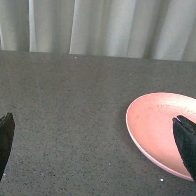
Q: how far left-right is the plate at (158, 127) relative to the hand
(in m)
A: right 0.173 m
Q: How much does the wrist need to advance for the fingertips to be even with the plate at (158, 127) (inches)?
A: 9.3 in
